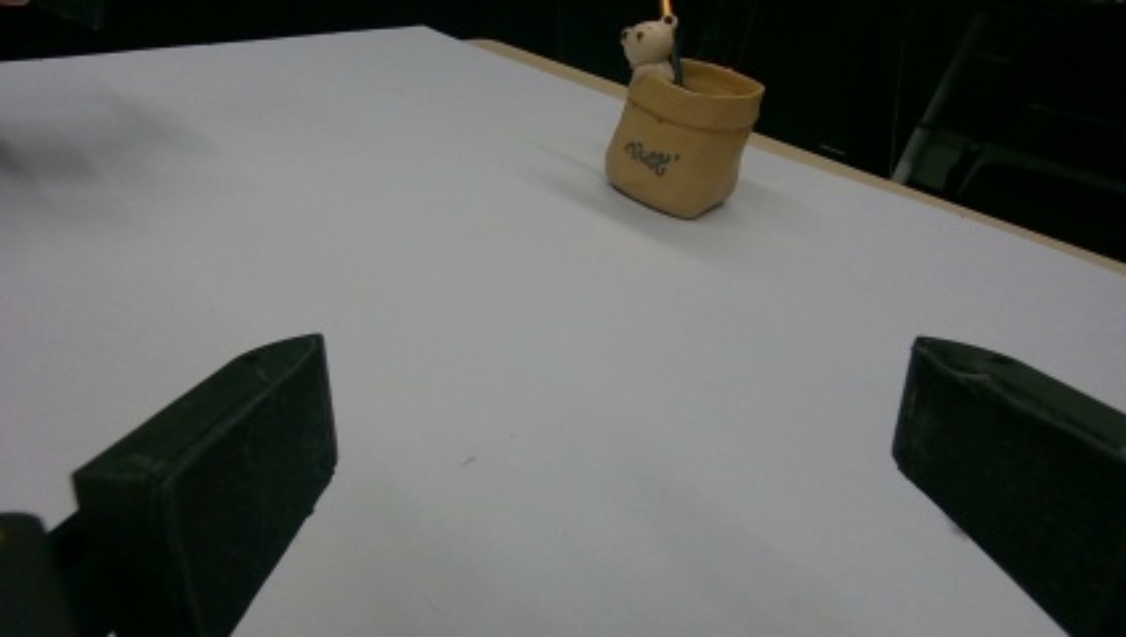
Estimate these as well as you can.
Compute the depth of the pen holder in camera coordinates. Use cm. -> Roughly 34 centimeters
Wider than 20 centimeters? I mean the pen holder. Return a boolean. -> False
